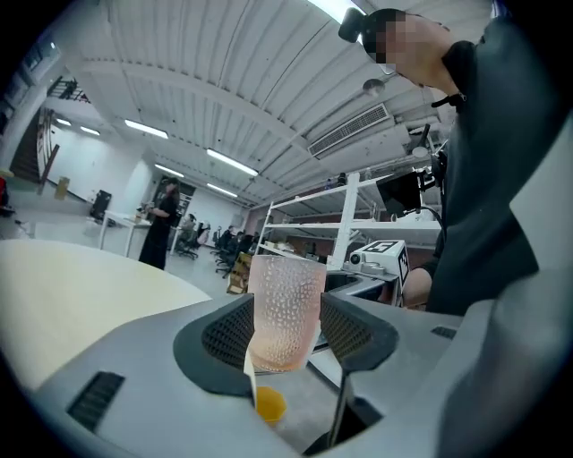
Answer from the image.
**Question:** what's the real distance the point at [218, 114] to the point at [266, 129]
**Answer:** The segment joining the point at [218, 114] and the point at [266, 129] has a length of 0.95 metres.

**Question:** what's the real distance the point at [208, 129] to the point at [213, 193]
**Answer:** The segment joining the point at [208, 129] and the point at [213, 193] has a length of 3.44 metres.

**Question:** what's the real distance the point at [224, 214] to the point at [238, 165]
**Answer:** The segment joining the point at [224, 214] and the point at [238, 165] has a length of 3.17 metres.

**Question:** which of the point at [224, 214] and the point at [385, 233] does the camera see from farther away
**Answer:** Comparing the point at [224, 214] with the point at [385, 233], the object at greater depth is the point at [224, 214].

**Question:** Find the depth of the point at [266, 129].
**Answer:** In camera coordinates, the point at [266, 129] has a depth of 2.08 metres.

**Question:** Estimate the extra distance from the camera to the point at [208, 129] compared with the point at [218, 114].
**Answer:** Depth-wise, the point at [208, 129] exceeds the point at [218, 114] by 0.42 metres.

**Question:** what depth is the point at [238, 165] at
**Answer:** From the viewpoint of this photo, the point at [238, 165] is 2.77 metres away.

